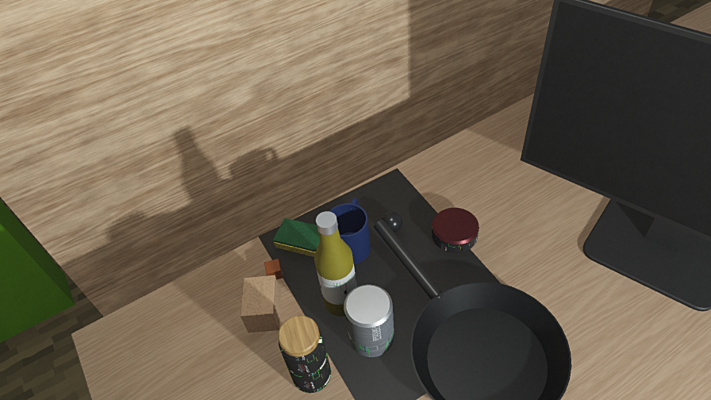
Going straight from the pan at 483,340 to the can at 370,320 covers 208 millimetres.
Going straight from the jar at 305,353 to the mug at 351,225 covers 328 millimetres.
Going straight from the surface at 707,44 to the surface at 690,19 covers 859 millimetres.
Going straight from the surface at 272,329 to the surface at 561,184 covers 624 millimetres.
Going straight from the surface at 616,140 to the surface at 640,51 covers 164 millimetres.
The jar at 305,353 appears at a camera distance of 780 millimetres.
The camera is separated from the can at 370,320 by 835 millimetres.
